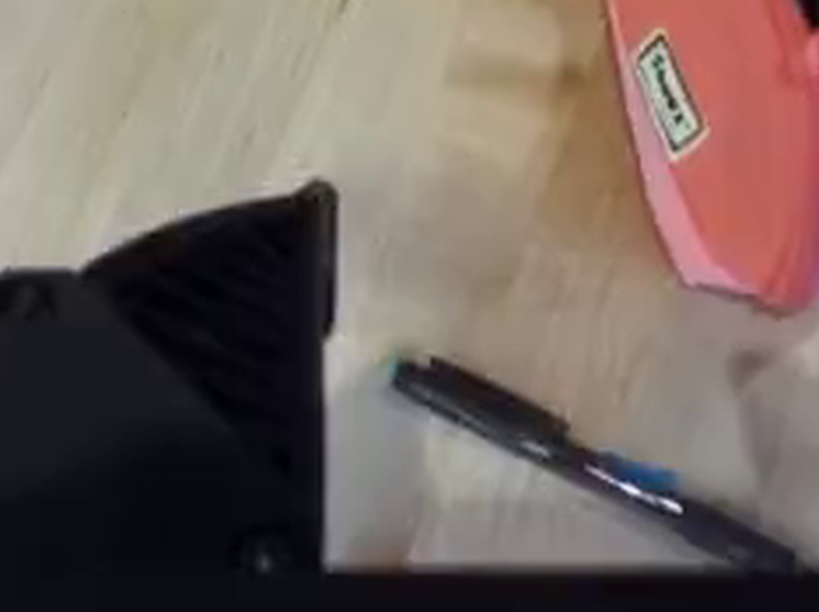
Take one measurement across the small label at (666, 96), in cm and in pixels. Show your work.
Actual size ≈ 3.6 cm
Endpoints: (644, 46), (690, 148)
Apparent size = √((690 - 644)² + (148 - 46)²) = 112 px
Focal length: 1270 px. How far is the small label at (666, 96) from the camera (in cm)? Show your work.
Distance from the camera = focal length · actual size / apparent size = 1270 · 3.6 / 112 = 40.8 cm
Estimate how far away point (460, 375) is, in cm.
39.6
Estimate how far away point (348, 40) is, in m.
0.452
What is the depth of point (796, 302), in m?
0.368
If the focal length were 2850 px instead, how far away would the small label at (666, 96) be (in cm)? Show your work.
Distance from the camera = focal length · actual size / apparent size = 2850 · 3.6 / 112 = 91.6 cm
